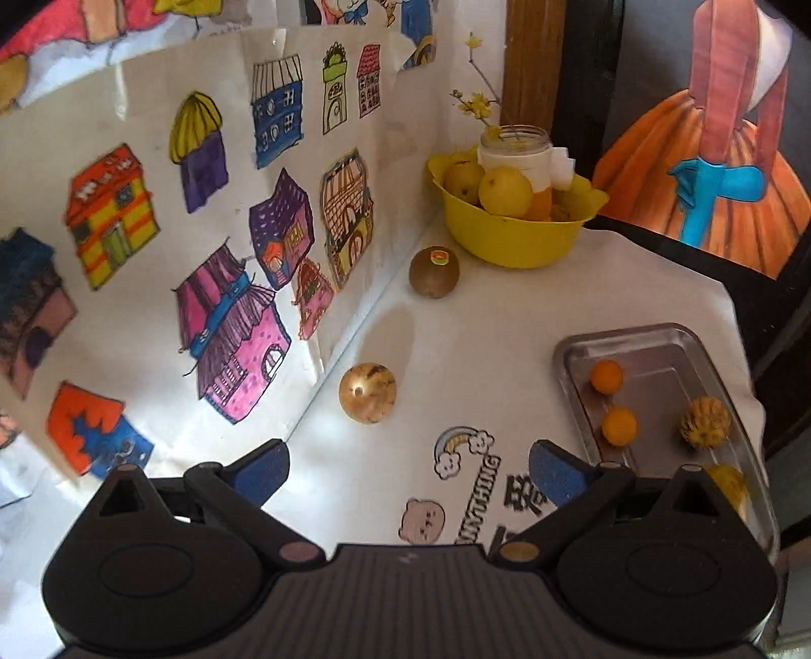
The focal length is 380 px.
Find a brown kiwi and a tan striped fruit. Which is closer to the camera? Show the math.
Brown kiwi: at (434, 272), depth: about 38.8 cm
Tan striped fruit: at (367, 391), depth: about 29.5 cm
Comparison: 29.5 < 38.8
Answer: tan striped fruit
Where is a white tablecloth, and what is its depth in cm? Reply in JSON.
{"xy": [481, 344], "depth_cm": 37.4}
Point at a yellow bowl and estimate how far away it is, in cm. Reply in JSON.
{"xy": [511, 227], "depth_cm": 36.5}
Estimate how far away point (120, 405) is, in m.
0.136
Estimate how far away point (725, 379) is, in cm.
33.5
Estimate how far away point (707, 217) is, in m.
0.593
